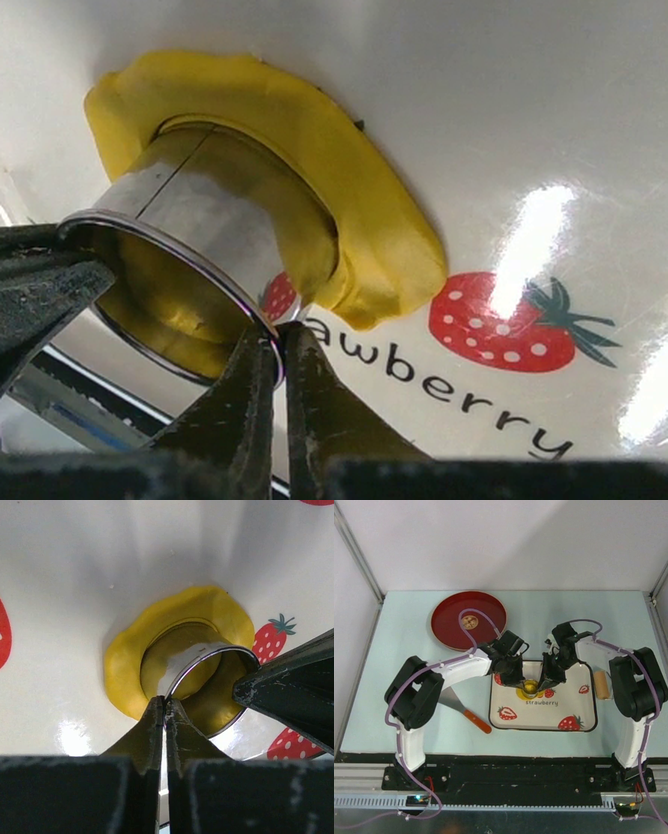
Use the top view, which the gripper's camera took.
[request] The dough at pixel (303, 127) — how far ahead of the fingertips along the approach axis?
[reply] about 2 cm
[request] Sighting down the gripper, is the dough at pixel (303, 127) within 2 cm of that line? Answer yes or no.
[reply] no
